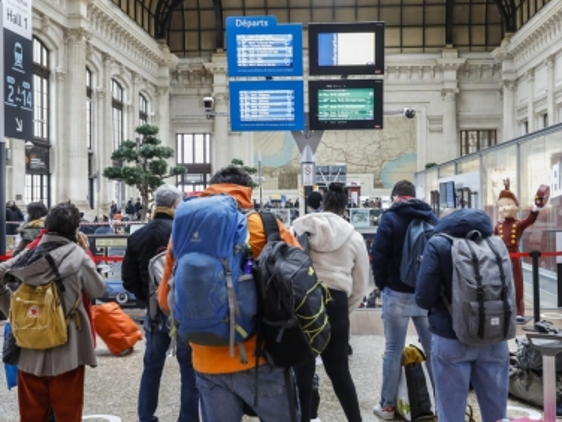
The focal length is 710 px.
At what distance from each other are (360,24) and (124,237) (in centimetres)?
521

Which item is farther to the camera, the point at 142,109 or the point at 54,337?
the point at 142,109

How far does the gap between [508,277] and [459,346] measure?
412 millimetres

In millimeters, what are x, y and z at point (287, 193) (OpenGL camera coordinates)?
(388, 987, -40354)

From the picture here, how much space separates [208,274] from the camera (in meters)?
2.66

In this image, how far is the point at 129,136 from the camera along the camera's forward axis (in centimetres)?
3444

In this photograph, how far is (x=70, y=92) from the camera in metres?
26.1

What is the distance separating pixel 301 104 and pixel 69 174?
1658cm

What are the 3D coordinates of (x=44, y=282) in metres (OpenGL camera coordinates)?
(-1.21, -0.36, -3.70)

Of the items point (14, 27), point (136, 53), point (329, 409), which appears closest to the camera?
point (329, 409)

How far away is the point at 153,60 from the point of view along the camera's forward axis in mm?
38436

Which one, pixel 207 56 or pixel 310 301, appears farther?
pixel 207 56

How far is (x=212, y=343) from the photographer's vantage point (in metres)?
2.72

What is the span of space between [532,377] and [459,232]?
7.69 ft

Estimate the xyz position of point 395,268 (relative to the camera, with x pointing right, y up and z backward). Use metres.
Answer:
(0.77, -0.39, -4.77)

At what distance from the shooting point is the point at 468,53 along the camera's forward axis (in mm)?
39949

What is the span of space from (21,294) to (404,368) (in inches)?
102

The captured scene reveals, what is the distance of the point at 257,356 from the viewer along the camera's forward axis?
2774mm

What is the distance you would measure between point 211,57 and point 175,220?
3900 cm

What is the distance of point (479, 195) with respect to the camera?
48.1 ft

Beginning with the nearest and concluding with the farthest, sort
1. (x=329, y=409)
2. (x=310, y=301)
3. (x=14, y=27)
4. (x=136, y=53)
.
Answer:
(x=310, y=301) → (x=329, y=409) → (x=14, y=27) → (x=136, y=53)

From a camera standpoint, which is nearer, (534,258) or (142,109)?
(534,258)

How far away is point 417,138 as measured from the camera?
4000 centimetres
